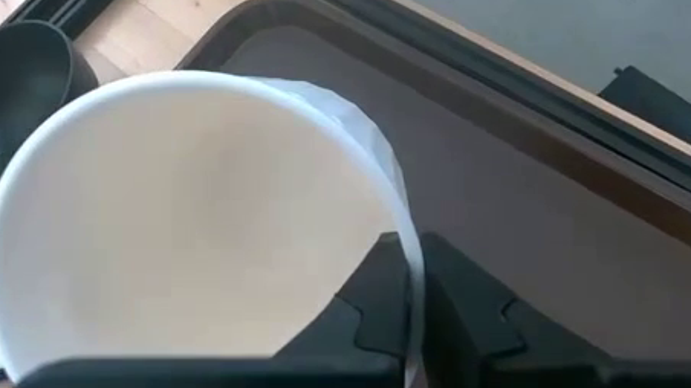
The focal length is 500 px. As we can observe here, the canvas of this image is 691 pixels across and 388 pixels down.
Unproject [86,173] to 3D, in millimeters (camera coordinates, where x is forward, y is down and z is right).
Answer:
(114, -5, -58)

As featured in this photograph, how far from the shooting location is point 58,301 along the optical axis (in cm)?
11.8

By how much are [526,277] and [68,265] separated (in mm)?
255

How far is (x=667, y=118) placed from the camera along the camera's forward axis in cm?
61.4

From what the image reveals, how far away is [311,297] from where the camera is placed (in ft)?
0.449

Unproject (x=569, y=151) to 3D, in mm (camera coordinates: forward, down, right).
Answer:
(306, -26, 141)

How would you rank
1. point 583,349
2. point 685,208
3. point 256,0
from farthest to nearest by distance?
point 256,0 → point 685,208 → point 583,349

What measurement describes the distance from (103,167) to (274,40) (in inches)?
13.24

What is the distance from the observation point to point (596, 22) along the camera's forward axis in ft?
3.949

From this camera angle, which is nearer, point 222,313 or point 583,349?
point 583,349

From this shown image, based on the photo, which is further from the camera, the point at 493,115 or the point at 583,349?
the point at 493,115

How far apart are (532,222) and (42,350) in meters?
0.273

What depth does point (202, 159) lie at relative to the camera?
125 millimetres

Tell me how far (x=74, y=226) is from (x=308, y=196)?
0.056m

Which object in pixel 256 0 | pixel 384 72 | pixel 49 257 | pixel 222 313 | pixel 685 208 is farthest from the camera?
pixel 256 0

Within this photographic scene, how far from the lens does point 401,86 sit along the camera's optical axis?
1.220ft

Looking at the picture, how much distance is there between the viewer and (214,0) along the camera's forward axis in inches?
18.28

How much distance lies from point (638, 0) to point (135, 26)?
47.76 inches

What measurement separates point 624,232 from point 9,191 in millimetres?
303

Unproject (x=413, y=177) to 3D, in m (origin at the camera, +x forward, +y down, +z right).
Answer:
(0.347, -0.011, 0.048)

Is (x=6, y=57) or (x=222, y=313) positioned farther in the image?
(x=6, y=57)

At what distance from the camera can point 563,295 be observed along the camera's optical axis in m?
0.291

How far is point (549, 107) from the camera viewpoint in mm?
313
